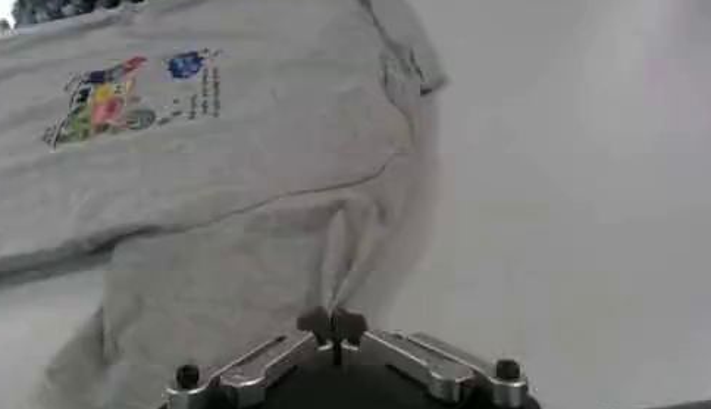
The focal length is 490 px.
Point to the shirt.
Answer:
(226, 280)

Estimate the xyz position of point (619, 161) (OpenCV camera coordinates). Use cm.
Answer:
(14.9, -2.4, 28.7)

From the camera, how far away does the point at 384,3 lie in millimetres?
459

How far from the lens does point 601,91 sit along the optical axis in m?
0.333

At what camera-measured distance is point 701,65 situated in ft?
1.125

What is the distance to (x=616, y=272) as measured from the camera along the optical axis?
23.4 cm

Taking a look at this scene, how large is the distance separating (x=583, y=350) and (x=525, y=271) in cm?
4.5

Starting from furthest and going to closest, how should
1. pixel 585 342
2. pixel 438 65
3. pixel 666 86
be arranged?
pixel 438 65, pixel 666 86, pixel 585 342

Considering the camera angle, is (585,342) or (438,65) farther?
(438,65)

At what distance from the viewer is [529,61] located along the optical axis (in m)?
0.369

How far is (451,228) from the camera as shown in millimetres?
266

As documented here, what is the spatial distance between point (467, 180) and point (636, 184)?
0.288 feet

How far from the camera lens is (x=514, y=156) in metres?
0.299

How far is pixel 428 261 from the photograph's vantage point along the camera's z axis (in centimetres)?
25.5

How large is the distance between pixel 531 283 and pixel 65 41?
502 mm

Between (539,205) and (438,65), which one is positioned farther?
(438,65)

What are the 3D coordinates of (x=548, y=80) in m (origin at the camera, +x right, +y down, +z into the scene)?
(0.133, -0.086, 0.349)

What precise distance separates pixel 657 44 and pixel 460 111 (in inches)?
6.14
